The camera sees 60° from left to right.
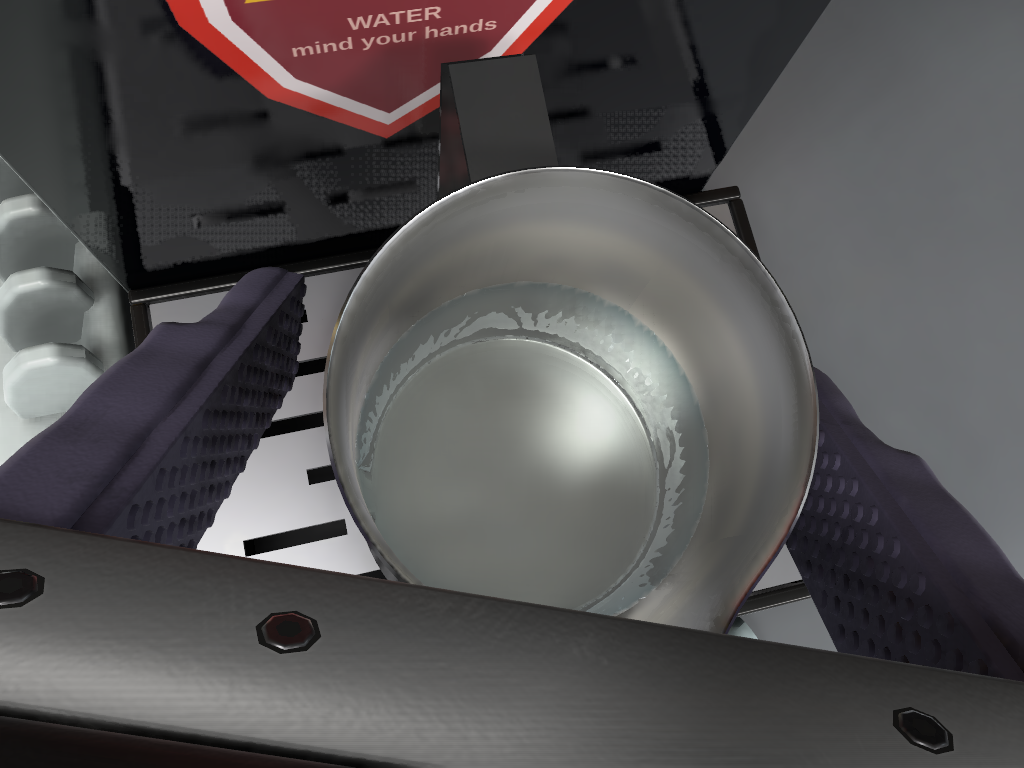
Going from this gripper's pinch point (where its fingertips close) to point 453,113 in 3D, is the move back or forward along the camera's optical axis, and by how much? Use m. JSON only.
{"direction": "back", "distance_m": 0.025}

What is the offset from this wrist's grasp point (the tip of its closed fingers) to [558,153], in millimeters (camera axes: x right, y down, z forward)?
(6, -51, 20)

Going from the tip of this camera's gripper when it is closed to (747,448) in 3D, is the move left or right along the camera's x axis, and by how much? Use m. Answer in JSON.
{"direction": "right", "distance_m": 0.034}

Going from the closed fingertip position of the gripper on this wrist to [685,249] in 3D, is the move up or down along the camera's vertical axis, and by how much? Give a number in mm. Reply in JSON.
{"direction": "up", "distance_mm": 18}

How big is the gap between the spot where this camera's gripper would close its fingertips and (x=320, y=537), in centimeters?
10.3

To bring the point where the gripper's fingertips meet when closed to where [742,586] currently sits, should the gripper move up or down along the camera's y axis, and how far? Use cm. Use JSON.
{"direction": "down", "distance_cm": 3.0}

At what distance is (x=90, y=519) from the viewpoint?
0.093 m

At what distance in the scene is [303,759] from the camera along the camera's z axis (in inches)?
2.29

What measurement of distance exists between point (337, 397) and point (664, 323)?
0.069 m

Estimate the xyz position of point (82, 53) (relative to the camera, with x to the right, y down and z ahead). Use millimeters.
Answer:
(-66, -51, 137)

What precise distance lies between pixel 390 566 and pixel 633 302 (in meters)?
0.077

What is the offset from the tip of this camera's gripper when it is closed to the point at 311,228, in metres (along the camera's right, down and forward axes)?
(-0.053, -0.035, 0.029)

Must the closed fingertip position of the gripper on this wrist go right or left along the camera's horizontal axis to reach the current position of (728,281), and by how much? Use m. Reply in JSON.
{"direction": "right", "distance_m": 0.029}

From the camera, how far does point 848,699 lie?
72 millimetres

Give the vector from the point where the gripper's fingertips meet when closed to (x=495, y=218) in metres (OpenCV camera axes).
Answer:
(-0.007, -0.023, -0.047)

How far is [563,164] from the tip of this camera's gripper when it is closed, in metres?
0.057

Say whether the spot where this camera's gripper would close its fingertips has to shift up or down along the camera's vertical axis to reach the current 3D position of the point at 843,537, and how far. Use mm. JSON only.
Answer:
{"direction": "down", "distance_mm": 27}

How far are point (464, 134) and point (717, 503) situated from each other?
0.076 metres

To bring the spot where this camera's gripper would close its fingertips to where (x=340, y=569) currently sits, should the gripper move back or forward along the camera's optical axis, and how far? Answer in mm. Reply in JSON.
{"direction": "forward", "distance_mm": 27}

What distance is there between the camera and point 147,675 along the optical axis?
6.1 centimetres
